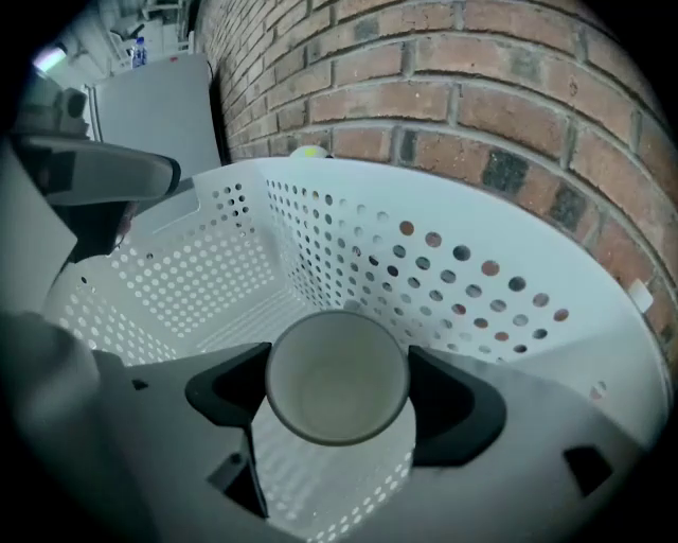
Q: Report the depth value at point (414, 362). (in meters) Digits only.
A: 0.083
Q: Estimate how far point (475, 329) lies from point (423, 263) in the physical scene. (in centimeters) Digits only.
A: 5.3
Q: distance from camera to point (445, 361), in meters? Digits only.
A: 0.068
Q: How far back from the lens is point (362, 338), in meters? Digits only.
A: 0.099
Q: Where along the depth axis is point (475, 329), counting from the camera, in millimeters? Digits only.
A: 77
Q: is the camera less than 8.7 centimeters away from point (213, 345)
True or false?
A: false
